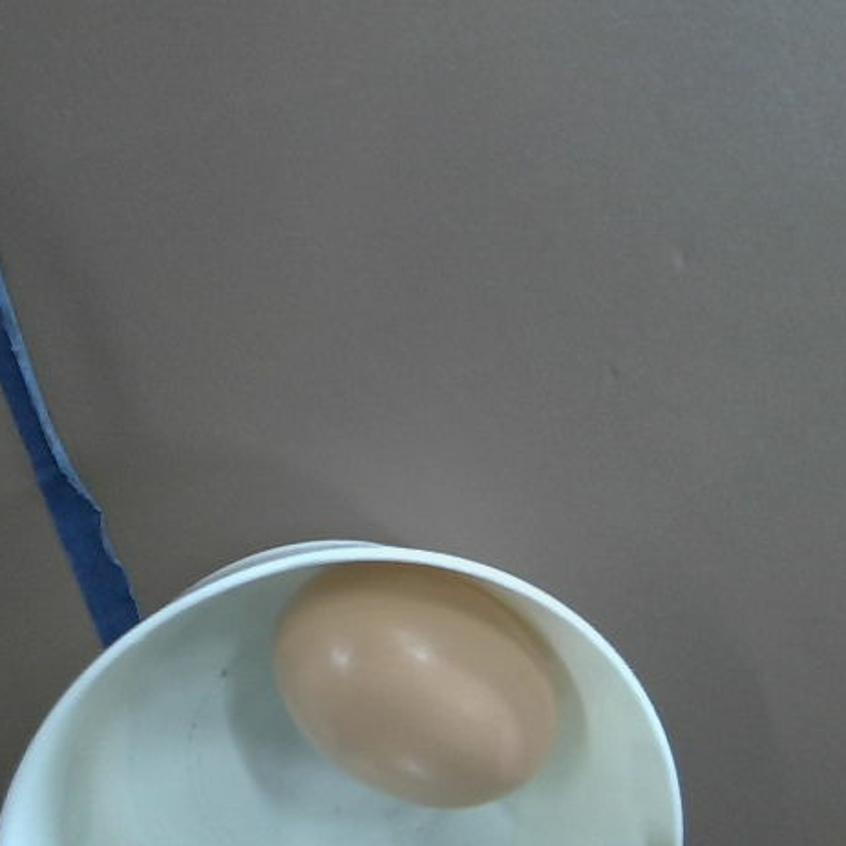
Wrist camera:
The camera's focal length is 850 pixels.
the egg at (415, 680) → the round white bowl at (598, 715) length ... 45 mm
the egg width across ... 60 mm
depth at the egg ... 155 mm
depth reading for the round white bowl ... 173 mm
